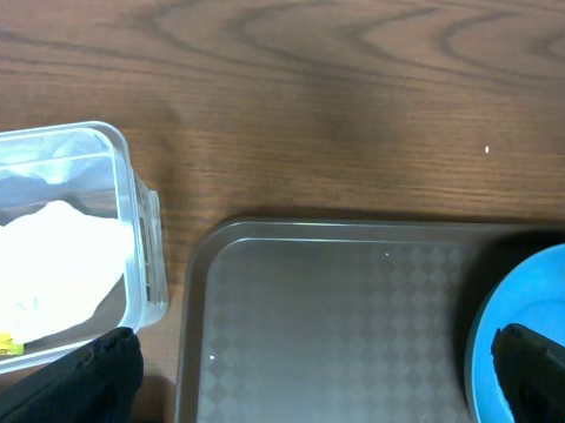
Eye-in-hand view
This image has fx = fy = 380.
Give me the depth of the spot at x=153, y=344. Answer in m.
0.298 m.
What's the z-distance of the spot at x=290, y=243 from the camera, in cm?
31.6 cm.
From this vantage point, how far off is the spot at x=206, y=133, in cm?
34.5 cm.
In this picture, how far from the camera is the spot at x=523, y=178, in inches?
13.2 in.
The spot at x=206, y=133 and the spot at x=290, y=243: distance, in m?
0.124 m.
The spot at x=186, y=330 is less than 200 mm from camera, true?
Nope.
